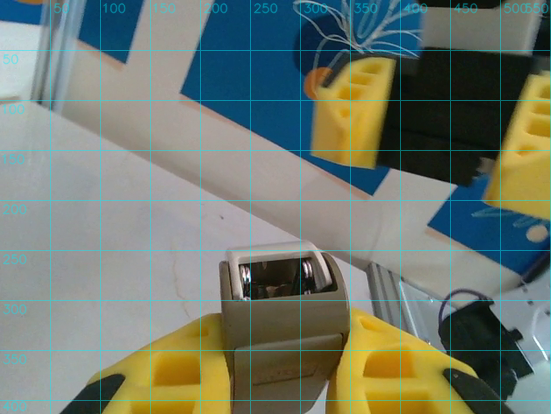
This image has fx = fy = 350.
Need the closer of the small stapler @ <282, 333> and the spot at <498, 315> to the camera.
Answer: The small stapler @ <282, 333>
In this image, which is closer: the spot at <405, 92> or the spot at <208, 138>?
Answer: The spot at <405, 92>
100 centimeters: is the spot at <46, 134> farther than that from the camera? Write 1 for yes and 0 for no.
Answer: 0
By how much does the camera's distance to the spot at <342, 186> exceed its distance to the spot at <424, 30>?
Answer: Approximately 49.4 centimeters
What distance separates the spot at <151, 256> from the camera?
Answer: Approximately 43.9 centimeters
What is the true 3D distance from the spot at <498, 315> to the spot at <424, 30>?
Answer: Approximately 33.8 centimeters
